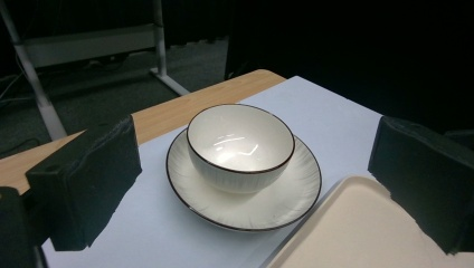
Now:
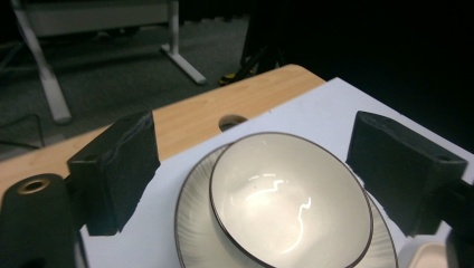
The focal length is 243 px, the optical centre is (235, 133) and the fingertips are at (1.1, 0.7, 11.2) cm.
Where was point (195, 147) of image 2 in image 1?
[179, 128]
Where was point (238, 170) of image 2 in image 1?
[207, 131]
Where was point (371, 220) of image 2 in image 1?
[293, 145]
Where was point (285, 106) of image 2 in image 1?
[252, 98]
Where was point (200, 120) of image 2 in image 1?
[185, 112]
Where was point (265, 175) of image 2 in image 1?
[227, 136]
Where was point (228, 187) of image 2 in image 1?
[201, 144]
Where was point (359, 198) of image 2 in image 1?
[287, 135]
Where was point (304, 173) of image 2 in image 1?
[253, 129]
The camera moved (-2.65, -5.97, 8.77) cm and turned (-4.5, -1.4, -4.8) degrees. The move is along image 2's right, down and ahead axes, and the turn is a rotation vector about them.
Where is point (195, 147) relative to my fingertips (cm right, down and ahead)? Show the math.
In image 1: (179, 128)
Lens distortion: small
Without the rotation = (179, 128) rotated by (4.5, 1.4, 4.8) degrees = (186, 105)
Disparity in y = 105 - 147 = -42 px
Pixels from centre = 105 - 133 = -28 px
Depth = (focal length * move down - pixels from centre * move ahead) / disparity = (243 * (-5.97) - (-28) * 8.77) / (-42) = (-1450.71 - (-245.56)) / (-42) = -1205.15 / (-42) = 28.7 cm
Right of the camera = (x - centre x) * depth / focal length = (195 - 235) * 28.7 / 243 = -4.7 cm
Down from the camera = (y - centre y) * depth / focal length = (147 - 133) * 28.7 / 243 = 1.7 cm
Offset = (right, down, depth) - fingertips = (-4.7, 1.7, 28.7) - (1.1, 0.7, 11.2) = (-5.8, 1.0, 17.5) cm
Between the fingers? no
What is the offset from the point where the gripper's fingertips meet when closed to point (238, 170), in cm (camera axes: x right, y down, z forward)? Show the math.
In image 1: (207, 131)
Lens distortion: small
Without the rotation = (207, 131) rotated by (4.5, 1.4, 4.8) degrees = (214, 110)
Disparity in y = 110 - 170 = -60 px
Pixels from centre = 110 - 133 = -23 px
Depth = (focal length * move down - pixels from centre * move ahead) / disparity = (243 * (-5.97) - (-23) * 8.77) / (-60) = (-1450.71 - (-201.71)) / (-60) = -1249 / (-60) = 20.8 cm
Right of the camera = (x - centre x) * depth / focal length = (238 - 235) * 20.8 / 243 = 0.3 cm
Down from the camera = (y - centre y) * depth / focal length = (170 - 133) * 20.8 / 243 = 3.2 cm
Offset = (right, down, depth) - fingertips = (0.3, 3.2, 20.8) - (1.1, 0.7, 11.2) = (-0.8, 2.5, 9.6) cm
Between the fingers? no
